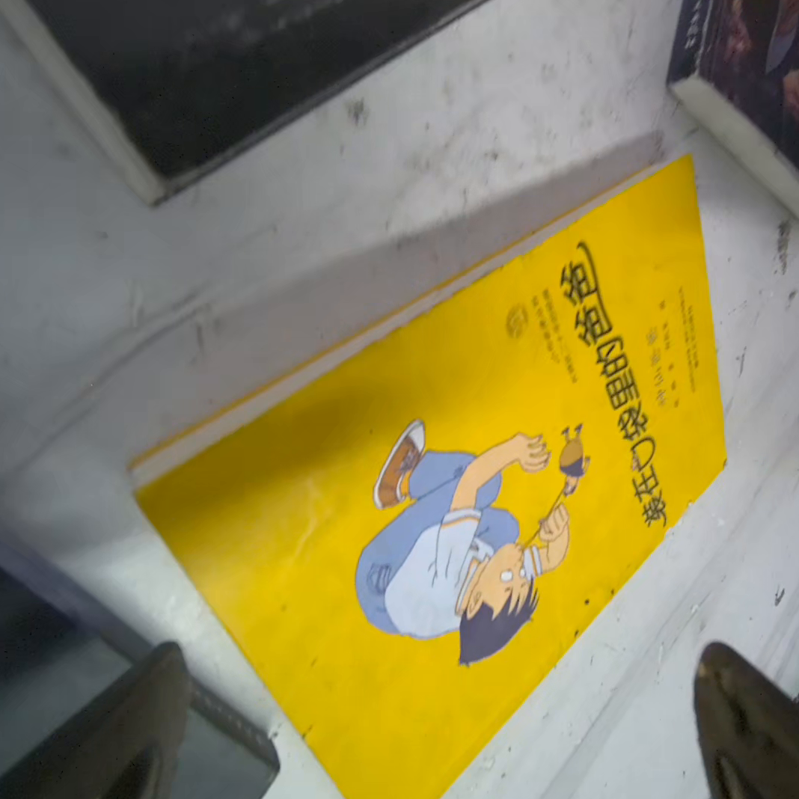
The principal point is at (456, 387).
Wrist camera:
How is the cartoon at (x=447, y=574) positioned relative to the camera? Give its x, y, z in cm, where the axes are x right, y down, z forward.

(0.0, 5.4, 15.5)

